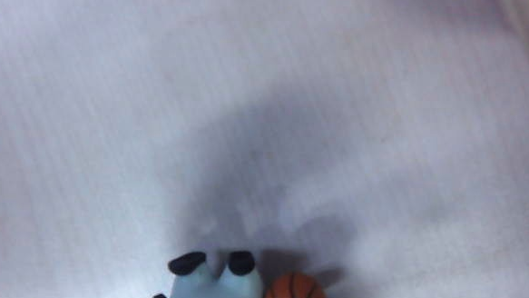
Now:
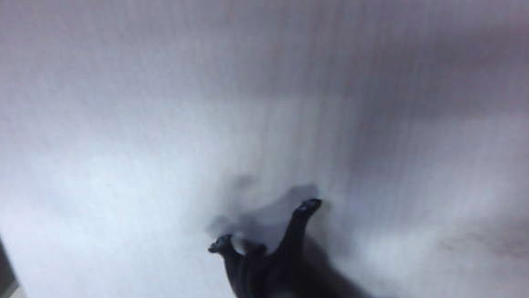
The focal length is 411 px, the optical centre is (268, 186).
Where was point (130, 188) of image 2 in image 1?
out of view
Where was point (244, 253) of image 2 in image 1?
out of view
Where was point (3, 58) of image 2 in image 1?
out of view
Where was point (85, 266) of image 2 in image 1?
out of view
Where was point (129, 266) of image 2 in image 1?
out of view
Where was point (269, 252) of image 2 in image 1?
out of view
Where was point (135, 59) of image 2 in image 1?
out of view
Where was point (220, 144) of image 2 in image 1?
out of view
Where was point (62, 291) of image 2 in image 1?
out of view
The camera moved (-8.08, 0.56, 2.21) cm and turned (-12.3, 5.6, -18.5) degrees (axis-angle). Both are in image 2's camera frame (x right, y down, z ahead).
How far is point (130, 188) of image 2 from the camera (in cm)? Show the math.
In image 1: out of view, so can't triangulate
Depth by eye ≈ 12.1 cm
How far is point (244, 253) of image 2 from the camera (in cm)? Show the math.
In image 1: out of view, so can't triangulate
Depth by eye ≈ 12.5 cm
